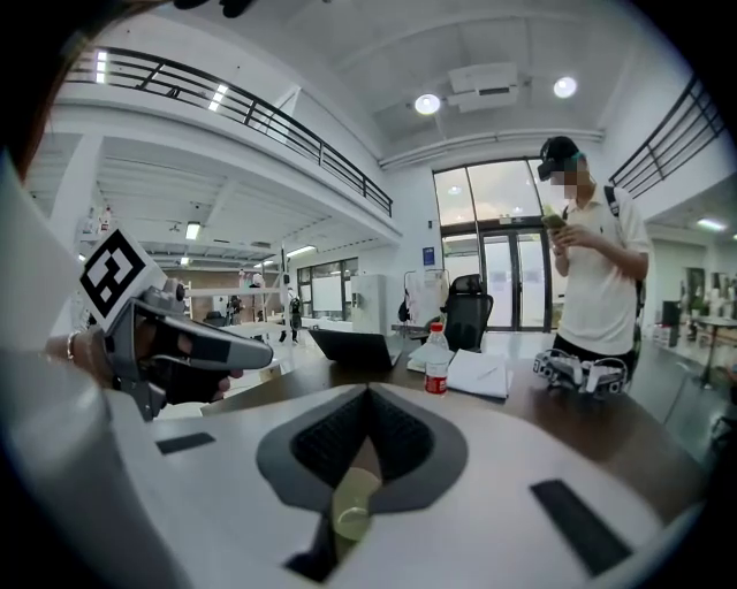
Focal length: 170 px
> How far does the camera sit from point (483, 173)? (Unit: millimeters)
Roughly 3365 mm
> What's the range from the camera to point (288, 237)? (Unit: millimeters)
Roughly 3889 mm
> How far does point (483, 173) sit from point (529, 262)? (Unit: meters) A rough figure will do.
Roughly 2.50 m
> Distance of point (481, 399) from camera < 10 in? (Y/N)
N
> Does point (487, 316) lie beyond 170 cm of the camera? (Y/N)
N
